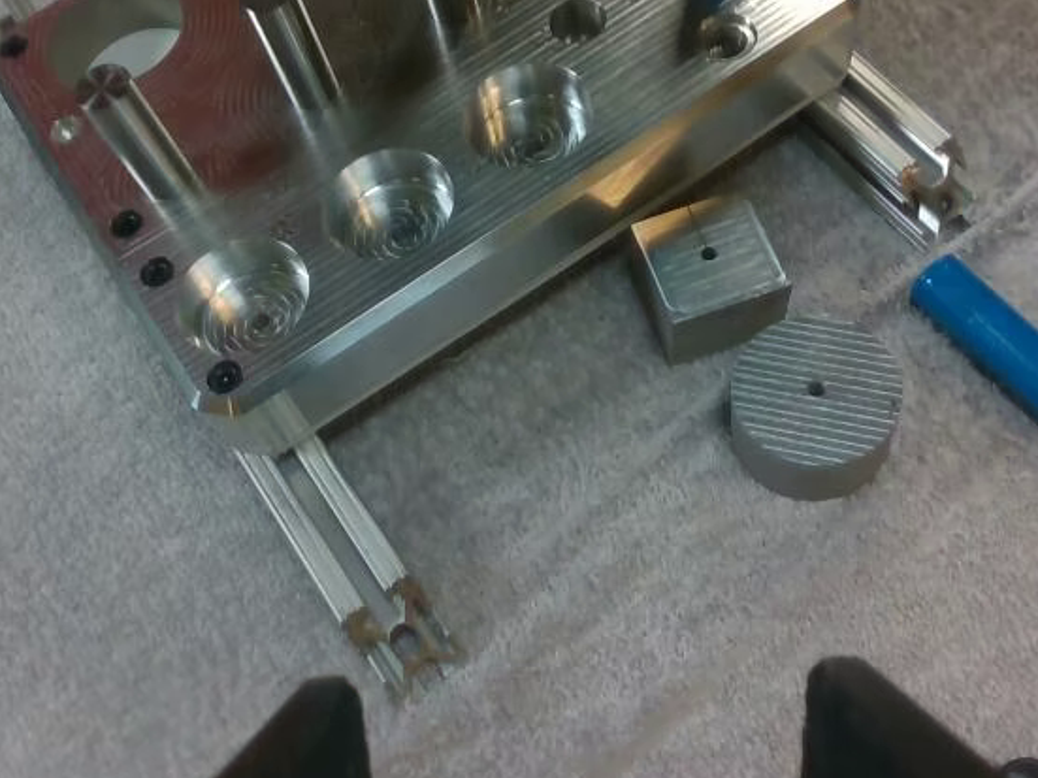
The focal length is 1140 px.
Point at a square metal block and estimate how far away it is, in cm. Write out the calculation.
Position in the image: (711, 272)
Edge pixels: (645, 301), (772, 248)
Span in pixels = sqrt((772 - 645)**2 + (301 - 248)**2) = 138 px
True span ~ 4.3 cm
Distance = focal length * true span / span in pixels = 1140 * 4.3 / 138 = 35.5 cm
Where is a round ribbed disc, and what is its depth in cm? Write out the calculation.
Position in the image: (814, 404)
Edge pixels: (814, 317), (814, 500)
Span in pixels = 500 - 317 = 183 px
True span ~ 5.5 cm
Distance = focal length * true span / span in pixels = 1140 * 5.5 / 183 = 34.3 cm
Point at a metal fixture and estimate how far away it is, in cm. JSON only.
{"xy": [417, 172], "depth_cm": 35.6}
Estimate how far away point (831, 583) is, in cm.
33.9
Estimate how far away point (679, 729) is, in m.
0.327
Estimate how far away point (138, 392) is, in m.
0.400
